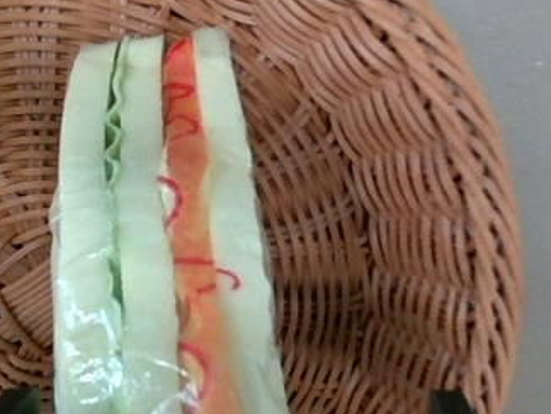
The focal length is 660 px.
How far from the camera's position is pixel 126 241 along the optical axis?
15.7 centimetres

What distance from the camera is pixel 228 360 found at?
14.4 centimetres

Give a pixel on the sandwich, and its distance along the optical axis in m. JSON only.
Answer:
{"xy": [174, 317], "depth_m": 0.147}

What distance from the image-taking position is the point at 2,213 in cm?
22.9

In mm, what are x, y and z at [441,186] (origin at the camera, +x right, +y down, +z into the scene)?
(49, -6, 193)

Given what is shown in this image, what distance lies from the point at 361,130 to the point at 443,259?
1.87 inches

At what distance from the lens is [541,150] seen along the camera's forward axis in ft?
0.779

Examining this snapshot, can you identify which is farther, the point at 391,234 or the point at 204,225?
the point at 391,234

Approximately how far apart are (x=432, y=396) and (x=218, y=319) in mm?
50

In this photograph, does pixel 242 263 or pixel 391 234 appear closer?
pixel 242 263

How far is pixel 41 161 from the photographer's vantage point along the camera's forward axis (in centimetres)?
22.5

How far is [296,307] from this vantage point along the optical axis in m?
0.236

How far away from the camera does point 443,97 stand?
0.585 ft

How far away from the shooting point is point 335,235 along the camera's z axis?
0.756ft

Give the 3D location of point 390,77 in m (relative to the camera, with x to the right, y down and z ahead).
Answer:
(0.033, -0.037, 0.187)

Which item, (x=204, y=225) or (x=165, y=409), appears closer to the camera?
(x=165, y=409)

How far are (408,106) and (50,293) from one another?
141 millimetres

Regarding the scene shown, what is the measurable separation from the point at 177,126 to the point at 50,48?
0.221ft
